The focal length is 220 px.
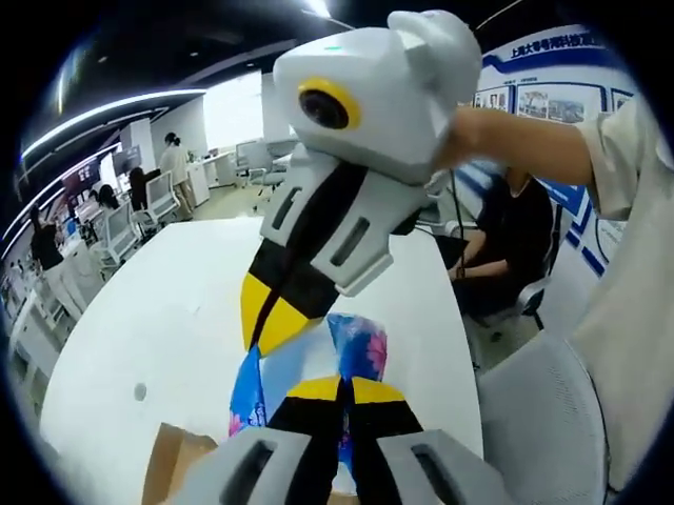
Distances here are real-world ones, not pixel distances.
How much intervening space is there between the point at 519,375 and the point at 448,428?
131 mm

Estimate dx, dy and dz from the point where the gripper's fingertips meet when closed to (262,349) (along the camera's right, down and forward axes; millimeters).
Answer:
(-45, -7, -10)

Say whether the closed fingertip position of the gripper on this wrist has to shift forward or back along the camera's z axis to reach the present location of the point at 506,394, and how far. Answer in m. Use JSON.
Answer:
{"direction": "forward", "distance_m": 0.109}

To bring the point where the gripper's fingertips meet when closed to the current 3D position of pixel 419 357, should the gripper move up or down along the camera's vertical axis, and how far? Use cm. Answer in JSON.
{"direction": "down", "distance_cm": 9.0}

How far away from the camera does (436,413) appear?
25.9 cm

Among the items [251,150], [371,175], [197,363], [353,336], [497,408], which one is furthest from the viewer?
[251,150]

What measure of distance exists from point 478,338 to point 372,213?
143.9 centimetres

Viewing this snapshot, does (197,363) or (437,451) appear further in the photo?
(197,363)

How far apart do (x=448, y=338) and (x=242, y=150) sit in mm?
4384

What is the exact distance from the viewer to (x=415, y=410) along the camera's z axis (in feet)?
0.877

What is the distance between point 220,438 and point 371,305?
1.197 feet

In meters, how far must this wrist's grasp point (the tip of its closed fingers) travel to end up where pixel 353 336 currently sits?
0.015

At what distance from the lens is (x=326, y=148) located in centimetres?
10.0

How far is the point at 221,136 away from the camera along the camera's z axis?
3406 mm

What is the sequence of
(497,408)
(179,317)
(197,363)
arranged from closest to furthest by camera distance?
(497,408), (197,363), (179,317)

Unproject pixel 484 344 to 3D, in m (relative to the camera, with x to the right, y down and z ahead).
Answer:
(0.870, 0.450, 1.157)

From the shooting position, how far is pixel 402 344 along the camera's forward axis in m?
0.362

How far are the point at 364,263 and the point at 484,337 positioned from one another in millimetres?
1466

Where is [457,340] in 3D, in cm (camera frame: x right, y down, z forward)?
(20.4, 12.4, 36.1)

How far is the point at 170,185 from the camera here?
1879 mm

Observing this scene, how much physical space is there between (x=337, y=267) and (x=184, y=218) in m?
3.734

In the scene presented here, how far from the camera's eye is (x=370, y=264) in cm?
10.2

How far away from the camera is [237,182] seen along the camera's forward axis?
3583 millimetres

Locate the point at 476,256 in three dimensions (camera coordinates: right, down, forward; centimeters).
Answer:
(62.5, -8.3, 94.3)

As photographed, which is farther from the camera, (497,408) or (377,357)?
(497,408)

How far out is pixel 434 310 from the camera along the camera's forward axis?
420 millimetres

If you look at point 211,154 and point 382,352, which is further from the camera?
point 211,154
